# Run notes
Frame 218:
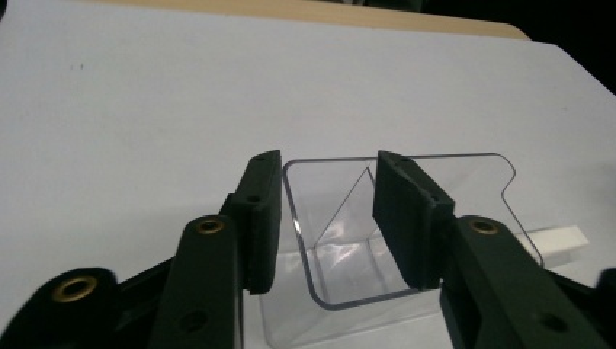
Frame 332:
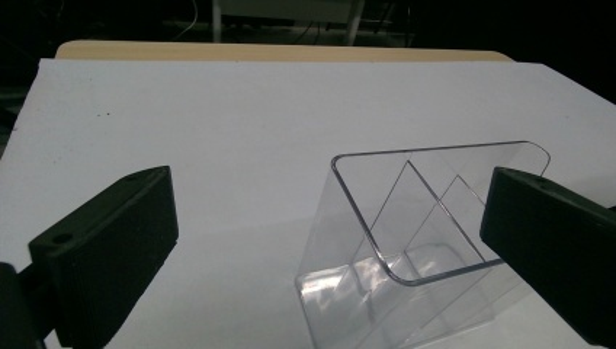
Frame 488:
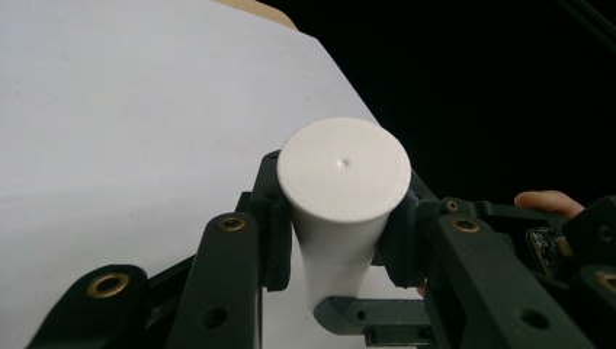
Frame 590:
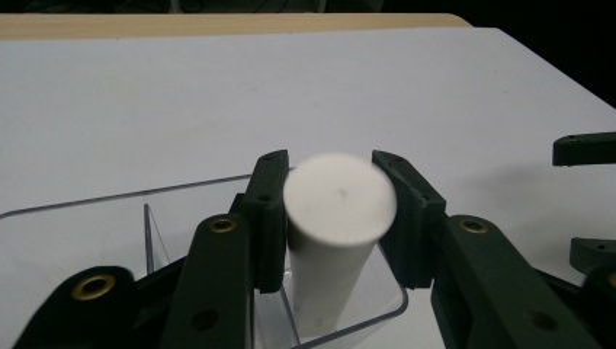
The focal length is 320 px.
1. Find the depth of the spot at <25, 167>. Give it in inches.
8.6
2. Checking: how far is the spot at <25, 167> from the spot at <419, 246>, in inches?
10.4
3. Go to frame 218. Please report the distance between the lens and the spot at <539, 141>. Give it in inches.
14.8
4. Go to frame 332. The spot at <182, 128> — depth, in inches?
11.2
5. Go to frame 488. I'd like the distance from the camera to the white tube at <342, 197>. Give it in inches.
3.1
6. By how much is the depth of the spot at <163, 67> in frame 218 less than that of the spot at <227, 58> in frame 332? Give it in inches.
5.5
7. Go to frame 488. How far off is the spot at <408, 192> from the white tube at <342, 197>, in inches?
0.8
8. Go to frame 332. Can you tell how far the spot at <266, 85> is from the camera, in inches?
14.4
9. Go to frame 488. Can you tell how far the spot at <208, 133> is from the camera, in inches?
10.7
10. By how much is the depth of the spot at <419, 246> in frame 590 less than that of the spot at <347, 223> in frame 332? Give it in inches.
1.7
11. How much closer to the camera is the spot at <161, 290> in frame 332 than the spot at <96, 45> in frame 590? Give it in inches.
5.4
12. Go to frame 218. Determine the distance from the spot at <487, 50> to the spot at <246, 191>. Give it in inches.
20.9
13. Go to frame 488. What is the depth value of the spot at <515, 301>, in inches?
2.1
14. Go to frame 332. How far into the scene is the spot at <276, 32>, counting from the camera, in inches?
76.5
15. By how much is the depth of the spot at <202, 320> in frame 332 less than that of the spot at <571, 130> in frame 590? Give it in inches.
8.0
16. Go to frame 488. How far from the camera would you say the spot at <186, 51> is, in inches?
12.4
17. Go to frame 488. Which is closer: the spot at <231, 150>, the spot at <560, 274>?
spot at <560, 274>
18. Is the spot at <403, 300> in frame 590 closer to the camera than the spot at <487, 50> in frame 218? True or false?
true
